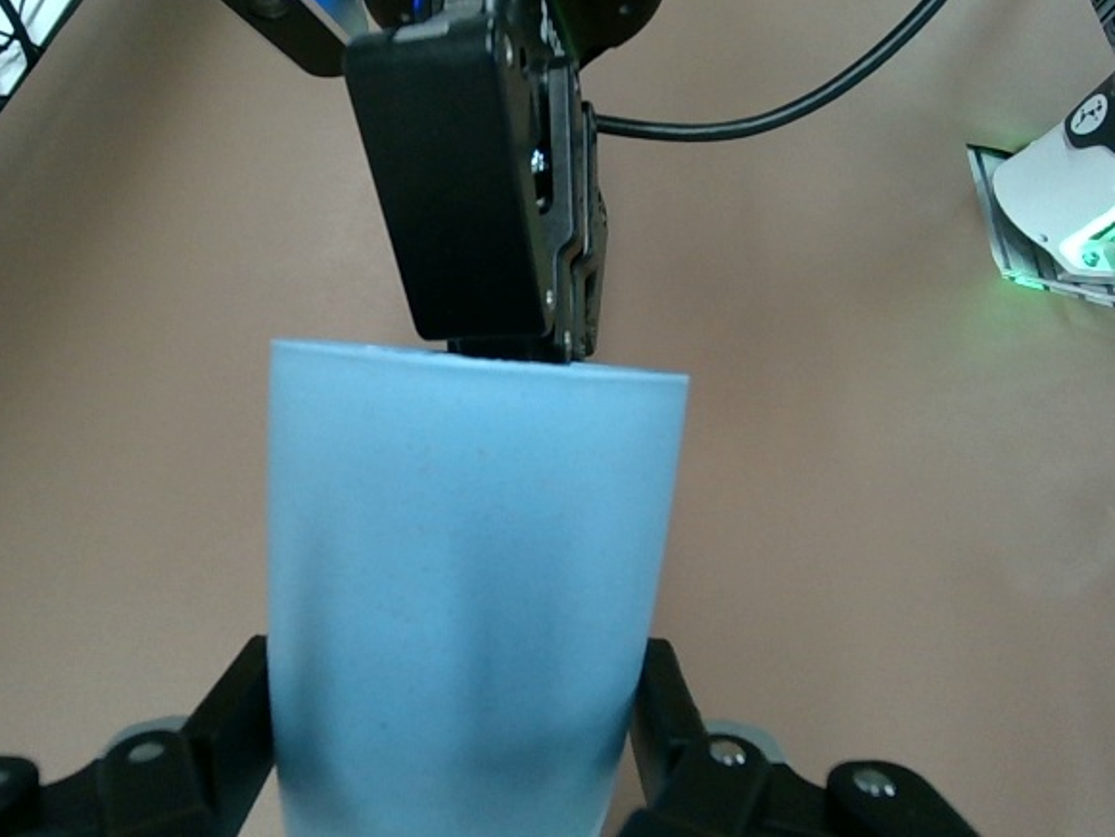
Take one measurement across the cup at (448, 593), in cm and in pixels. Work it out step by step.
Actual size ~ 6.5 cm
Endpoints: (269, 588), (652, 599)
Size in pixels = sqrt((652 - 269)**2 + (599 - 588)**2) = 383 px
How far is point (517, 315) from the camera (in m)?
0.187
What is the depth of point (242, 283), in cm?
58.6
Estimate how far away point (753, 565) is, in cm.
52.1
